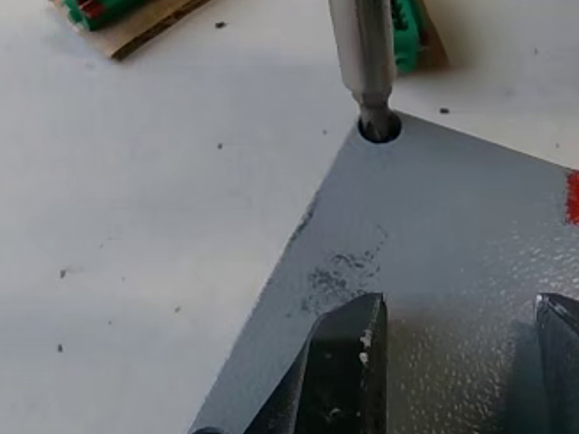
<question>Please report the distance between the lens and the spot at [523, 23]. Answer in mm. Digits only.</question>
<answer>201</answer>
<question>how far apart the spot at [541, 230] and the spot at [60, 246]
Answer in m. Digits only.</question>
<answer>0.110</answer>
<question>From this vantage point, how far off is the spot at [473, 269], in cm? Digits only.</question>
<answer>10.2</answer>
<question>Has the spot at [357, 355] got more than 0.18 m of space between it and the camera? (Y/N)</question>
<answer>N</answer>
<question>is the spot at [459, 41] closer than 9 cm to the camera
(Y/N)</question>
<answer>N</answer>
